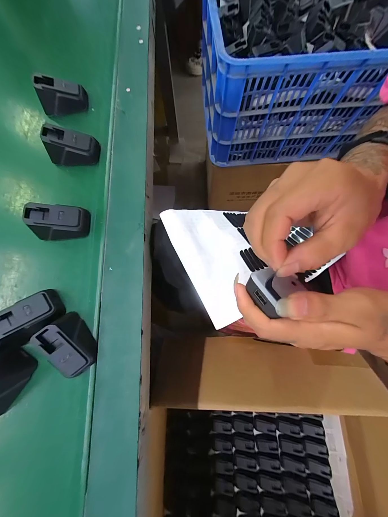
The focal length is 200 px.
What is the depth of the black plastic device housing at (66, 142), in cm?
29.1
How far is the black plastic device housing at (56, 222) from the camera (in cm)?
26.4
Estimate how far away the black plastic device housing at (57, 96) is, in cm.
31.4
